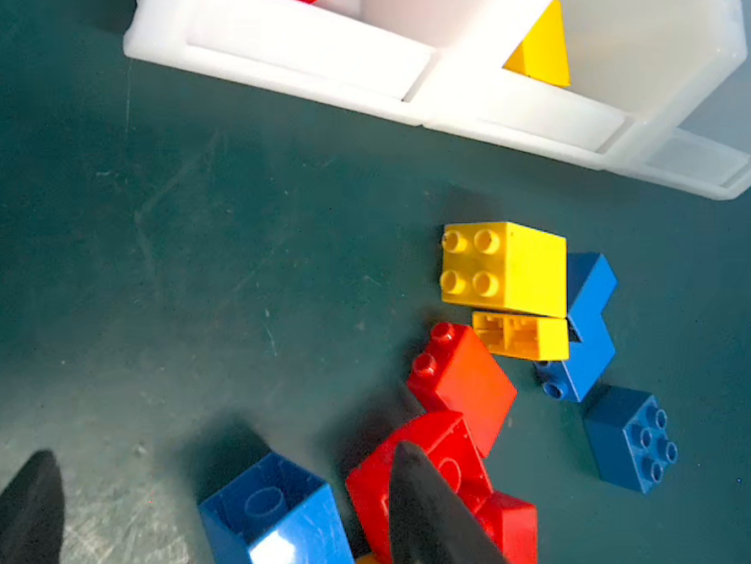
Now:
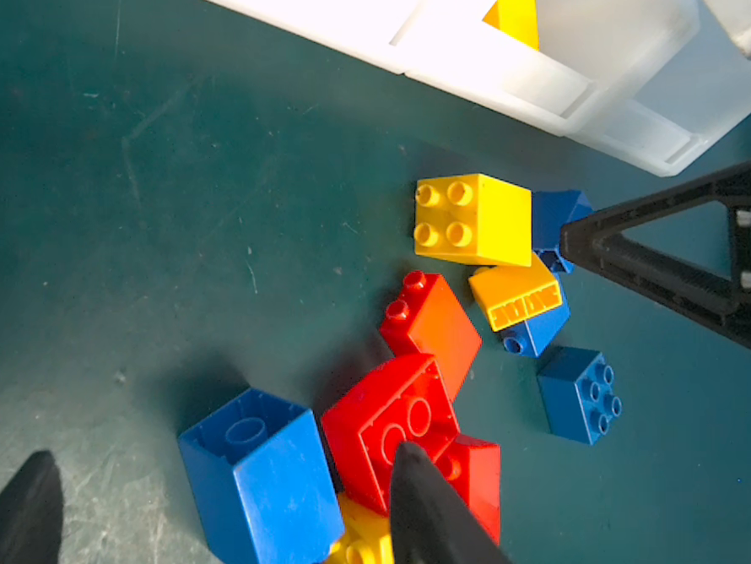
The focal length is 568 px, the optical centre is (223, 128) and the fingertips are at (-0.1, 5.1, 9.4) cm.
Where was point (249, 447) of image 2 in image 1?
[268, 521]
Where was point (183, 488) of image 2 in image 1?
[206, 556]
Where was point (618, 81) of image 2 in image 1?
[659, 113]
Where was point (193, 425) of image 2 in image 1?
[214, 493]
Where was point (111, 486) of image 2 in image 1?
[133, 557]
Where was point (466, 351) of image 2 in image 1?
[500, 402]
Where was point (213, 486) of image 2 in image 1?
[234, 563]
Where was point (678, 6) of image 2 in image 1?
[723, 32]
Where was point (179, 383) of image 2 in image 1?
[198, 451]
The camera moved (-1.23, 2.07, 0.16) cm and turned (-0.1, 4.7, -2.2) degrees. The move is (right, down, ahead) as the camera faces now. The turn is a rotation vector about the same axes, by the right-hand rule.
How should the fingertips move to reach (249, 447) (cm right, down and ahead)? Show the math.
Match in image 1: (268, 521)
Lens distortion: small
With the camera's turn undone = (268, 521) rotated by (0.1, -4.7, 2.2) degrees = (206, 519)
Parallax in y = 519 - 447 = 72 px
Pixels from centre = 519 - 128 = 391 px
Depth = (focal length * move down - pixels from centre * move ahead) / parallax = (568 * 2.07 - 391 * 0.16) / 72 = (1175.76 - 62.56) / 72 = 1113.2 / 72 = 15.5 cm
Right of the camera ~ 0.7 cm
Down from the camera ~ 8.0 cm
Offset = (right, down, depth) - fingertips = (0.7, 8.0, 15.5) - (-0.1, 5.1, 9.4) = (0.8, 2.9, 6.1) cm
If I closed now, would that point be between the fingertips? no
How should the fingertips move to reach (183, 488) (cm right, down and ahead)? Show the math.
Match in image 1: (206, 556)
Lens distortion: small, but non-square pixels can throw off triangulation
Depth ~ 17.7 cm
Right of the camera ~ -1.2 cm
Down from the camera ~ 10.4 cm
Offset = (right, down, depth) - fingertips = (-1.2, 10.4, 17.7) - (-0.1, 5.1, 9.4) = (-1.1, 5.3, 8.3) cm
If I closed now, would that point be between the fingertips? no
